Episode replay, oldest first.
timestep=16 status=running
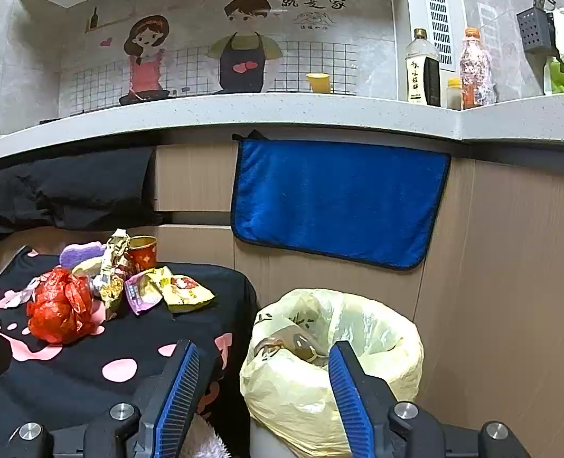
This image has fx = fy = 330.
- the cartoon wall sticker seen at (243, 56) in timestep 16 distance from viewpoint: 40.2 inches
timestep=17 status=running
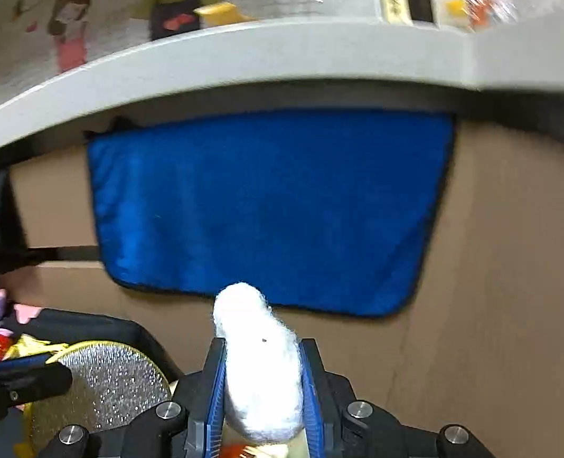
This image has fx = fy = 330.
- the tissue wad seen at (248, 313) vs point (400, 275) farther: point (400, 275)
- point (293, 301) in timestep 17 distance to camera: 13.6 inches
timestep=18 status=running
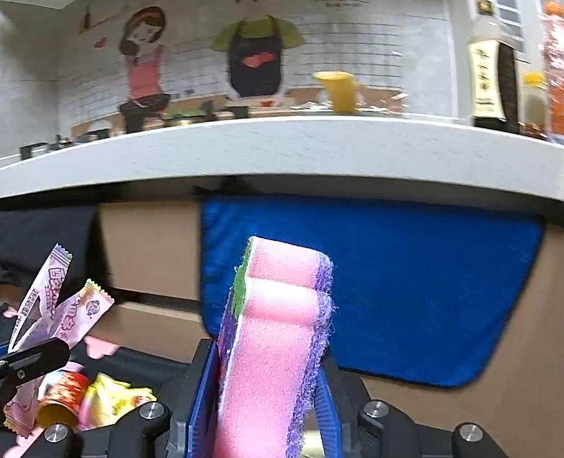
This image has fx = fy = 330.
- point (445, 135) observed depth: 9.7 inches
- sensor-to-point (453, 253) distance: 11.3 inches
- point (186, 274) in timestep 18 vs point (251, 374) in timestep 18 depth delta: 11.8 inches
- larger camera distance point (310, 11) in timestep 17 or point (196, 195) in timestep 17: point (310, 11) in timestep 17
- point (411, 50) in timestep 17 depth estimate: 8.8 inches
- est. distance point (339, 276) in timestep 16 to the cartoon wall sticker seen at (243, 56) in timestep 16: 33.5 inches
